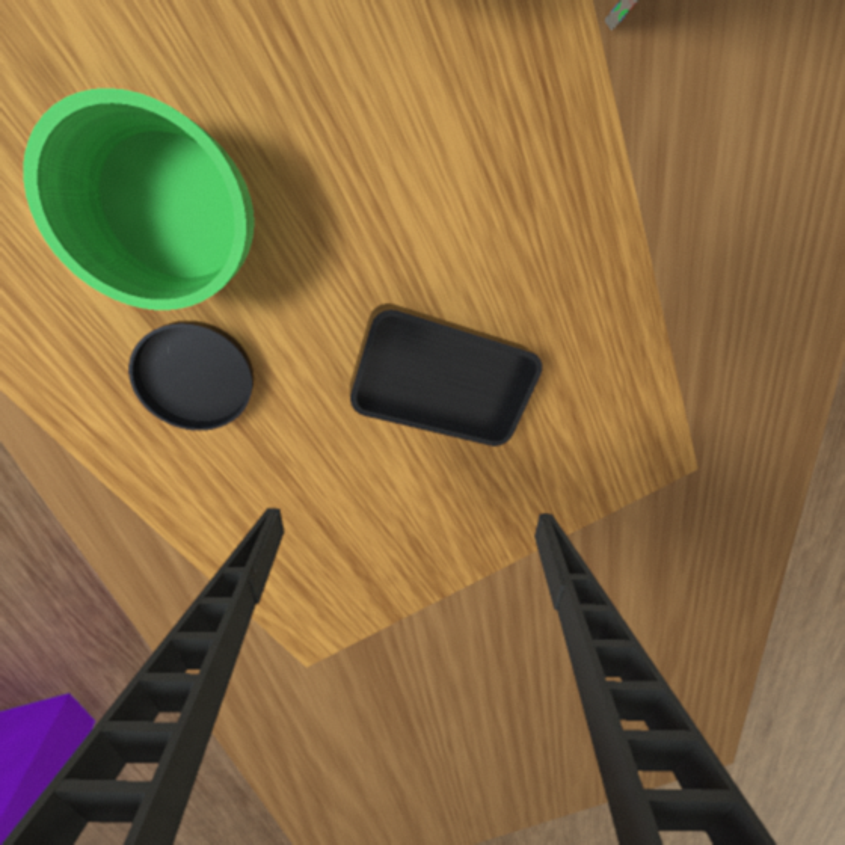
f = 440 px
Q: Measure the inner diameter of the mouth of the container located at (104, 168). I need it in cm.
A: roughly 6.4 cm
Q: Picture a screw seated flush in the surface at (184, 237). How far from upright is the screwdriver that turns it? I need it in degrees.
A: roughly 0 deg
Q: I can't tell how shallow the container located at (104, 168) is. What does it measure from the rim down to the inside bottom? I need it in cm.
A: roughly 3.8 cm
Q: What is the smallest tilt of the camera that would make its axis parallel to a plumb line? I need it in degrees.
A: roughly 28 deg
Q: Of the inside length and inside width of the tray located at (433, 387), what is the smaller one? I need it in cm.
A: roughly 5.4 cm
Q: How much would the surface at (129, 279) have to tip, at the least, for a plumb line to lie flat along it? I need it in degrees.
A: roughly 4 deg
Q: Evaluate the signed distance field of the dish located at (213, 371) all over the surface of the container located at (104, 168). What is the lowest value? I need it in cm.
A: roughly 1.6 cm
